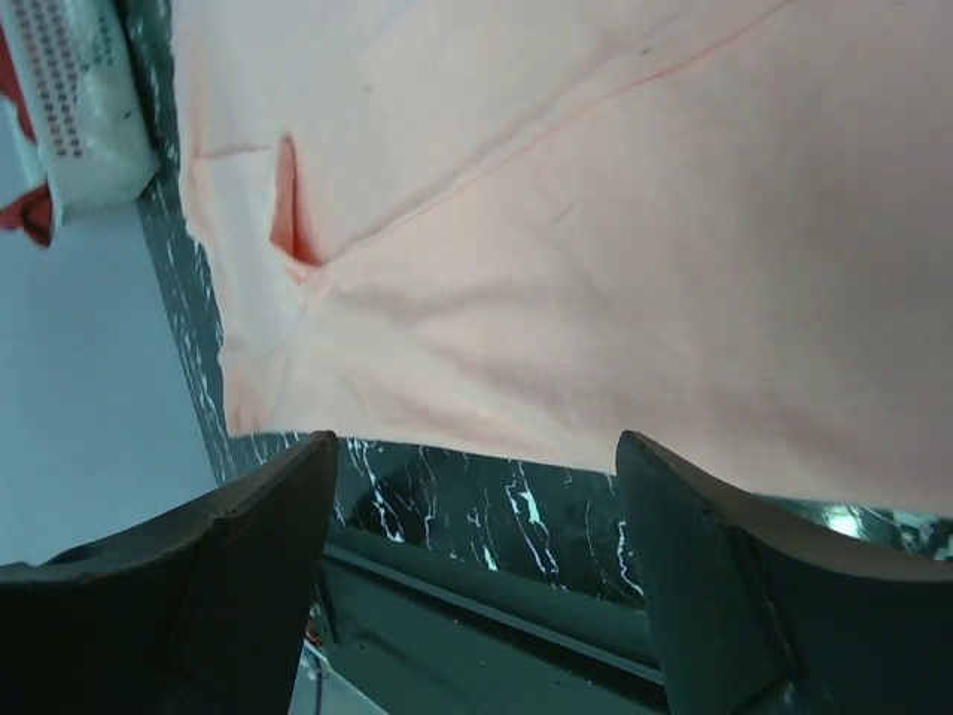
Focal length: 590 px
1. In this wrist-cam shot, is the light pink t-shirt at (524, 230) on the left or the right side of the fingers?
right
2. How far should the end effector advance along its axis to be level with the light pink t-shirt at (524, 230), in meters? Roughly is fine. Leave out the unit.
0.10
